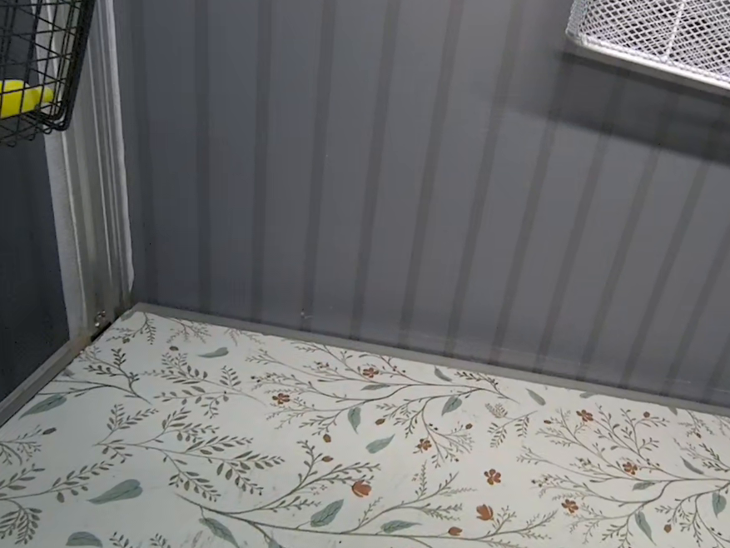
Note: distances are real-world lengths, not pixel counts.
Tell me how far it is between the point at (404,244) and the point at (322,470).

0.242 m

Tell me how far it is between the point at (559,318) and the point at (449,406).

0.171 m

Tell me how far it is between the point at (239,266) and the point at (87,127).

0.184 m

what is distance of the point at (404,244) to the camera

0.638 m

